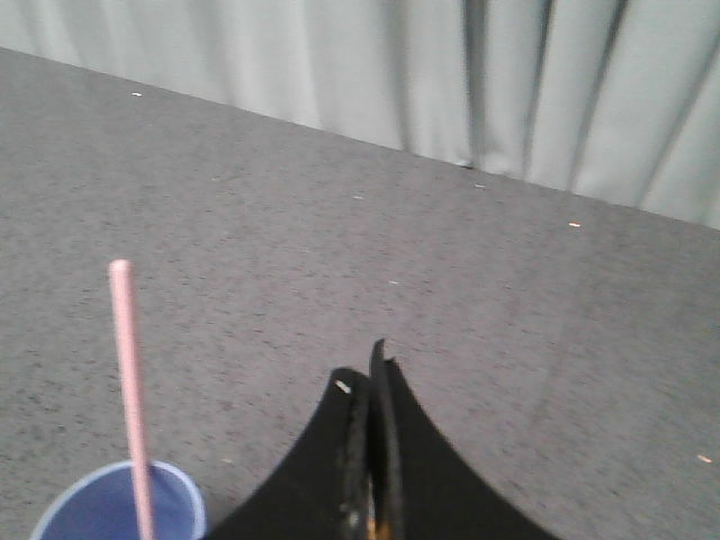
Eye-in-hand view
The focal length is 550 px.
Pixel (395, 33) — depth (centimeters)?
Approx. 57.9 centimeters
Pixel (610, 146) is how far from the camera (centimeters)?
Approx. 54.5 centimeters
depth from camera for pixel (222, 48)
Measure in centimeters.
Approx. 69.5 centimeters
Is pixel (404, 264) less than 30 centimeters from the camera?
No
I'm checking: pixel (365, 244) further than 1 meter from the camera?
No
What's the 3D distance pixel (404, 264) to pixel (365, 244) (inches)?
Approx. 1.9 inches
